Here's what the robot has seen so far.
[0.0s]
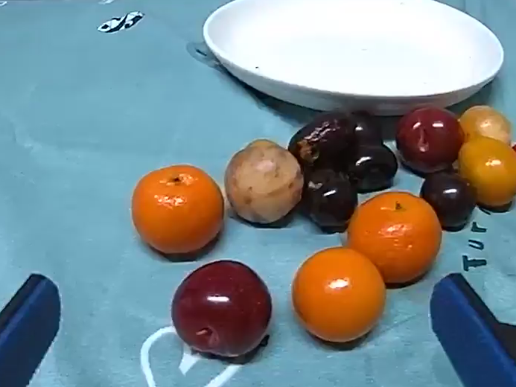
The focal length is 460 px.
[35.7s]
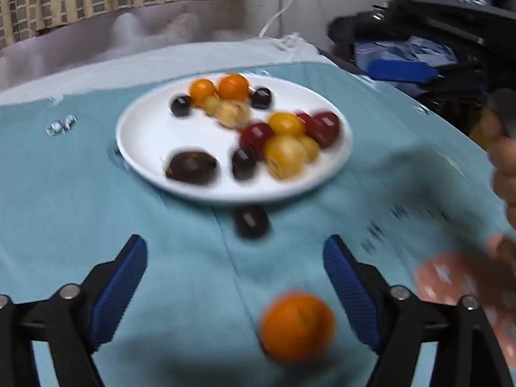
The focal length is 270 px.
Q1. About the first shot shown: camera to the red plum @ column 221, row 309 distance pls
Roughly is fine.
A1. About 6 in

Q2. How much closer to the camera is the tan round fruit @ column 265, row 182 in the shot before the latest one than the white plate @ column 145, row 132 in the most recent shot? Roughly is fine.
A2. 3 in

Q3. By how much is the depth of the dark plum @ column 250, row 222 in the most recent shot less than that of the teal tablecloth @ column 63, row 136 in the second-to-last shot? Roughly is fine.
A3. 4 in

